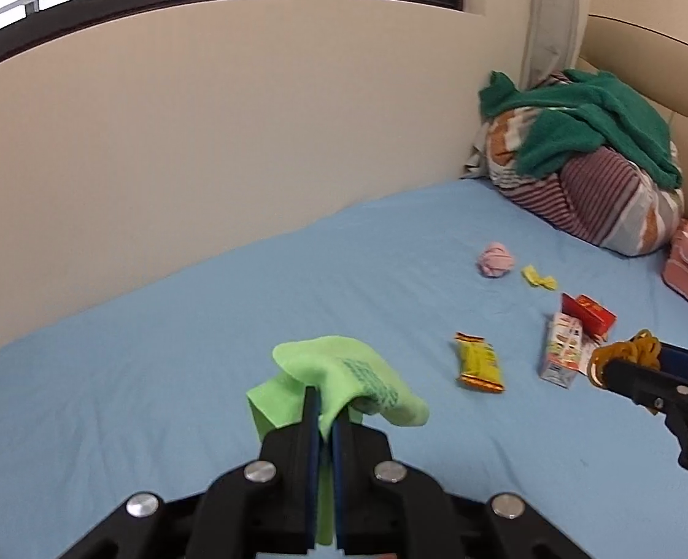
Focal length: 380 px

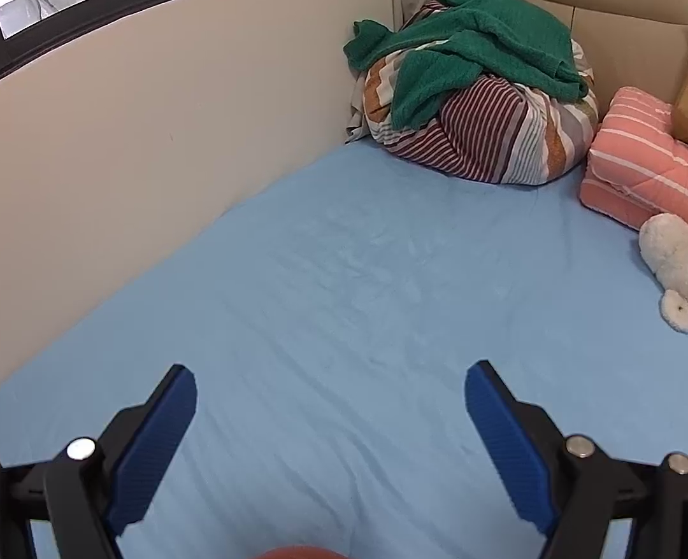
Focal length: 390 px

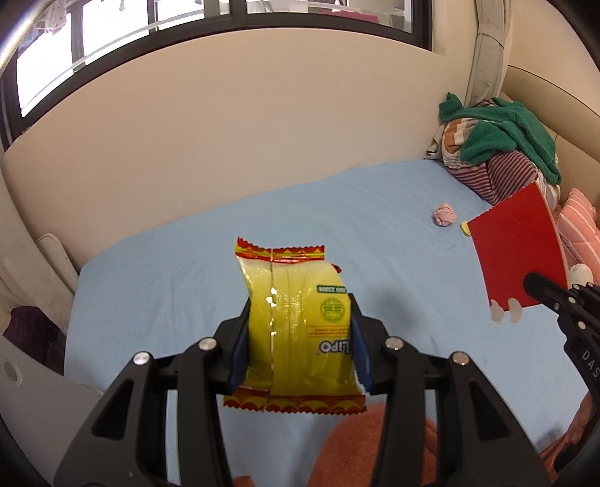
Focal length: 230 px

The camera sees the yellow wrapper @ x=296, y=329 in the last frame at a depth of 9.2 cm.
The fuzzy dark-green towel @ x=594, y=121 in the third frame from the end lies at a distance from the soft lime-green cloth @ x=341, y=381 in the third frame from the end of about 91.9 cm.
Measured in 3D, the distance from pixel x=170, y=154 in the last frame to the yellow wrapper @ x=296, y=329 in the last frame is 58.9 cm.
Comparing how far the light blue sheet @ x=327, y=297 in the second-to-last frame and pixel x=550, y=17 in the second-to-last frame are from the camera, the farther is pixel x=550, y=17 in the second-to-last frame.
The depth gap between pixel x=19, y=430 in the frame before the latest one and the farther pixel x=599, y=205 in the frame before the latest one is 20.4 cm.
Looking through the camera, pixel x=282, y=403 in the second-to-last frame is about 50.1 cm away.
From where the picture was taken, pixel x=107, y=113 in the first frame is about 46.8 cm away.
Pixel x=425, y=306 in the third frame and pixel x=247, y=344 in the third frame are 40.3 cm apart.
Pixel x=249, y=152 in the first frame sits 65.7 cm from the camera.
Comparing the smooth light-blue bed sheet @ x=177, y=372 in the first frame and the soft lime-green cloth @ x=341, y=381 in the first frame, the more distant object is the smooth light-blue bed sheet.
